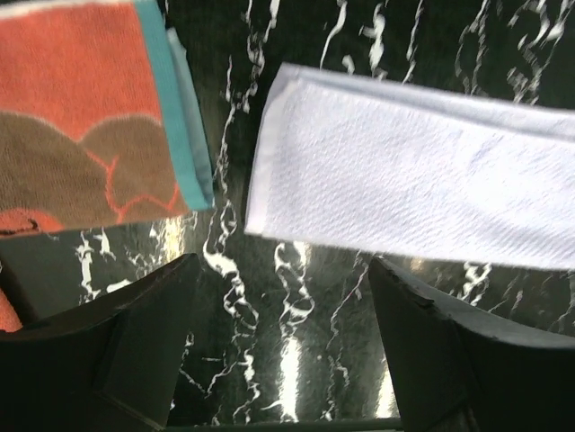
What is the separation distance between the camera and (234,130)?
237 millimetres

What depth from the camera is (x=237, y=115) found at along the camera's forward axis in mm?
234

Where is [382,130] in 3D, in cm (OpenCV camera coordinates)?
(6.4, -6.1, 24.1)

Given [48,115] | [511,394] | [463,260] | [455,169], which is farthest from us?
[463,260]

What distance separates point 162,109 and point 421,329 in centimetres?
18.7

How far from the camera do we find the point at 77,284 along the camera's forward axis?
26.5 centimetres

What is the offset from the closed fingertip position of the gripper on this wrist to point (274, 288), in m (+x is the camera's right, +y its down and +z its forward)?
(-0.010, 0.037, 0.137)

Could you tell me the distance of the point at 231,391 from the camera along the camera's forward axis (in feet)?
1.051

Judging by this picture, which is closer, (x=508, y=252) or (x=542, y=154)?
(x=542, y=154)

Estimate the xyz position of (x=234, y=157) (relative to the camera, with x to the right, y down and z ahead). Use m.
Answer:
(-0.038, -0.043, 0.244)

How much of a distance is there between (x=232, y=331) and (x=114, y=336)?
22.9 centimetres

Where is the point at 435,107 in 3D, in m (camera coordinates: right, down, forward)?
(0.102, -0.078, 0.242)

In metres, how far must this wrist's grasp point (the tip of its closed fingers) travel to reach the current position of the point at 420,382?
0.072

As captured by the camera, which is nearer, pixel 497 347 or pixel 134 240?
pixel 497 347

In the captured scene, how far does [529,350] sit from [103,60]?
9.13 inches

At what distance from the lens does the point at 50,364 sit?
0.057 meters

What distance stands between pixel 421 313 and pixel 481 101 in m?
0.214

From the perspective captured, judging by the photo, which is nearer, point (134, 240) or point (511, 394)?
point (511, 394)

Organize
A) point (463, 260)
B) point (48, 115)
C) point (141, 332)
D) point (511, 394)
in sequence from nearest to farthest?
point (511, 394), point (141, 332), point (48, 115), point (463, 260)

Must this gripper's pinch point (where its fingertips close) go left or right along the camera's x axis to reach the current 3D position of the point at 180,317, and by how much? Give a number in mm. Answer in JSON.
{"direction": "left", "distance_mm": 37}

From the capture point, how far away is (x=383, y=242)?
25.9 centimetres

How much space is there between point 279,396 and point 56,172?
10.43 inches

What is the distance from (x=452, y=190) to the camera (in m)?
0.255

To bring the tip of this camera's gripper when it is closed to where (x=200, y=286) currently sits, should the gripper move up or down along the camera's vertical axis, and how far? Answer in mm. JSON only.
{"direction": "down", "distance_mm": 34}

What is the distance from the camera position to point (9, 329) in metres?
0.256

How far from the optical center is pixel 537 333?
72mm

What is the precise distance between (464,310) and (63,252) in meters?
0.268
